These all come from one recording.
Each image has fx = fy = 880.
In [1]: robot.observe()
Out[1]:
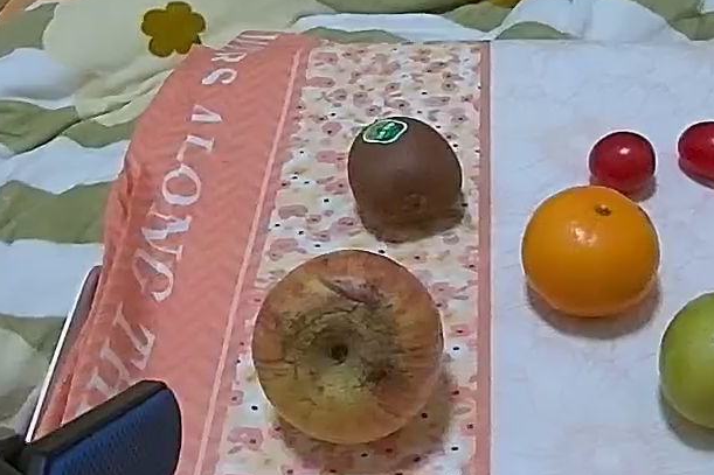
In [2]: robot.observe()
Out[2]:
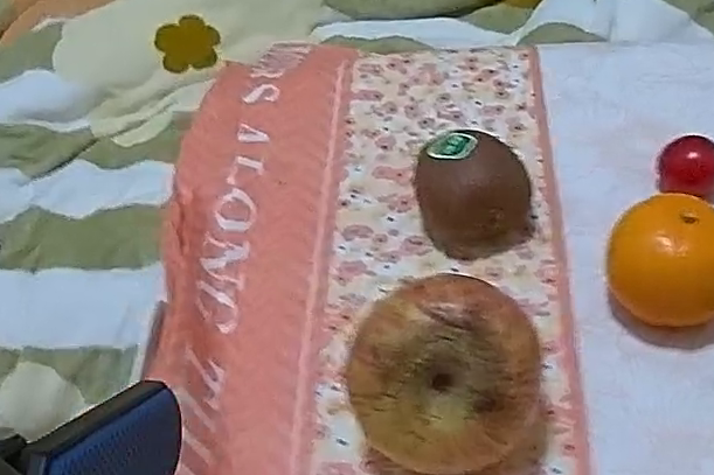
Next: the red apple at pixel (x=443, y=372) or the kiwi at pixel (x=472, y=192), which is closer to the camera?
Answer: the red apple
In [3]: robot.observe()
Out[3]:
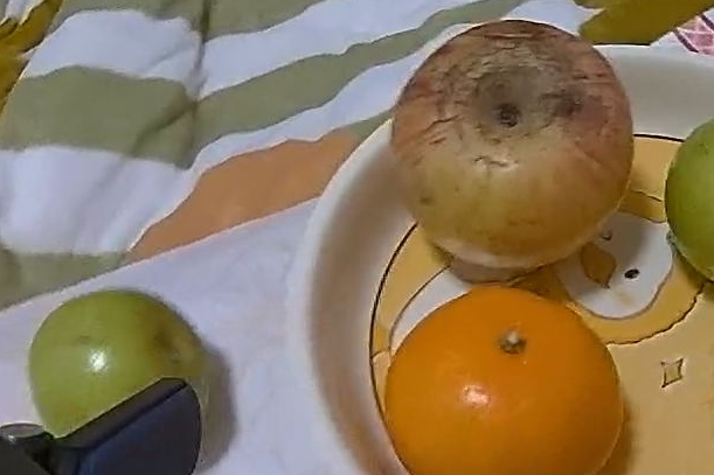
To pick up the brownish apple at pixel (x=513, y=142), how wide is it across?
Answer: ~6.8cm
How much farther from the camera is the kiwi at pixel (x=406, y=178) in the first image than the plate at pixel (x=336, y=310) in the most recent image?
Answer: 15.2cm
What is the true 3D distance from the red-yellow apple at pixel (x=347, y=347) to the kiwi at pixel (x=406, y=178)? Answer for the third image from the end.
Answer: ~11.5cm
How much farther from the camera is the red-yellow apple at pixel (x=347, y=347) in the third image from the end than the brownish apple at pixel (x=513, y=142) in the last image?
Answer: 7.0cm
